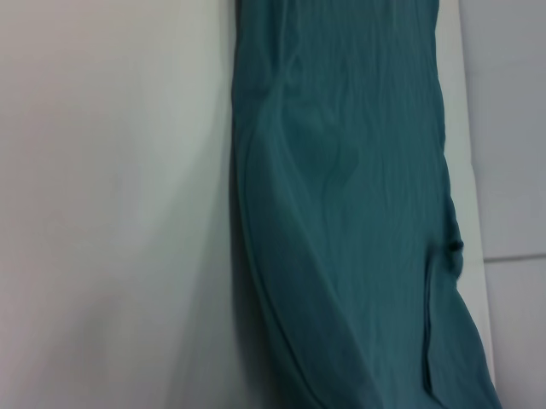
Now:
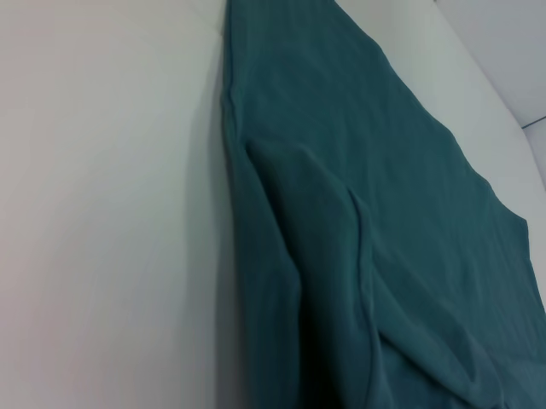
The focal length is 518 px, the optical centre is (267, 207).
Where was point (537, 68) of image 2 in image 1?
out of view
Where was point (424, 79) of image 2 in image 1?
out of view
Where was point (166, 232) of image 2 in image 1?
out of view
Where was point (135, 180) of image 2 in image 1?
out of view
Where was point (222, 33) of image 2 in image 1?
out of view
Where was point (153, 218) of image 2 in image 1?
out of view
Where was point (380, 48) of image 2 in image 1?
out of view
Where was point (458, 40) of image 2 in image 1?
out of view
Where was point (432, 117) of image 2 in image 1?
out of view
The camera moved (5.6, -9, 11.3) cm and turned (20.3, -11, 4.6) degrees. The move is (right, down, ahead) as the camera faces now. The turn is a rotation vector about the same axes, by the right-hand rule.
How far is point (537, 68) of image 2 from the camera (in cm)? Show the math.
In image 1: out of view, so can't triangulate
Depth by eye ≈ 97.0 cm
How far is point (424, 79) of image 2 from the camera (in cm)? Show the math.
In image 1: out of view, so can't triangulate
Depth by eye ≈ 62.3 cm
